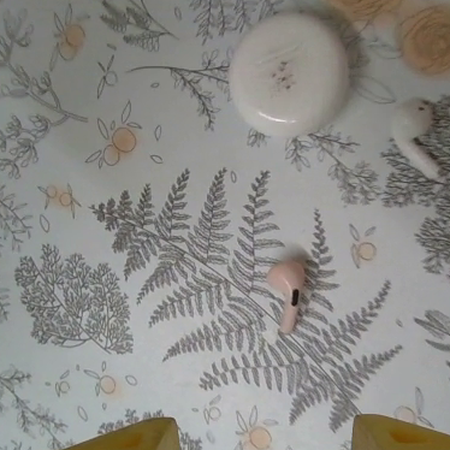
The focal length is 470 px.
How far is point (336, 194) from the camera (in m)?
0.204
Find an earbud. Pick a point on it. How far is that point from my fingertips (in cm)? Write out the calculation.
Where the fingertips would meet: pixel (265, 437), depth: about 9.3 cm
Earbud: pixel (286, 276), depth: about 20.1 cm
Ahead = object depth - fingertip depth = 20.1 - 9.3 = 10.8 cm
Right of the fingertips: about 1.0 cm
Down from the fingertips: about -2.8 cm
Distance = sqrt(ahead^2 + right^2 + down^2) = sqrt(10.8^2 + 1.0^2 + (-2.8)^2) = 11.2 cm
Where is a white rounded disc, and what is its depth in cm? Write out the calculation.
Pixel: (289, 77)
Edges: (289, 15), (289, 136)
Apparent size = 136 - 15 = 121 px
True size: about 4.7 cm
Distance = focal length * true size / apparent size = 470 * 4.7 / 121 = 18.3 cm
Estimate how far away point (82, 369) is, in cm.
24.0
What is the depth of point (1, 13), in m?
0.238
